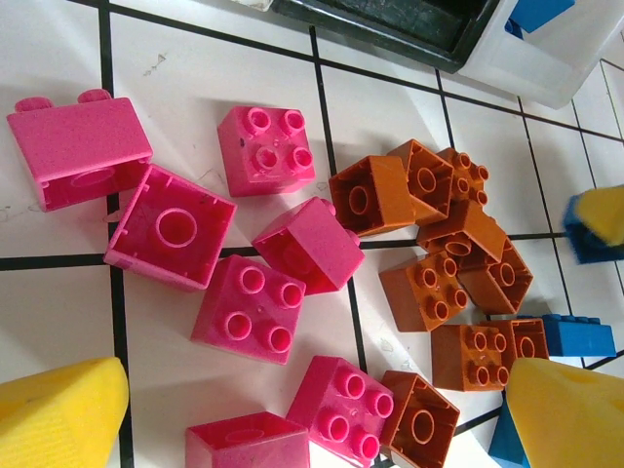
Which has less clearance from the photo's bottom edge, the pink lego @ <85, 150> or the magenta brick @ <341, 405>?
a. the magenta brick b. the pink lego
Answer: a
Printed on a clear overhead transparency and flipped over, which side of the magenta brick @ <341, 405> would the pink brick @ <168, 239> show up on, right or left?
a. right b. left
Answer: a
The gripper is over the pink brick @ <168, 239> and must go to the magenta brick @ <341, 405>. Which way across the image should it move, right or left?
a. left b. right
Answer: b
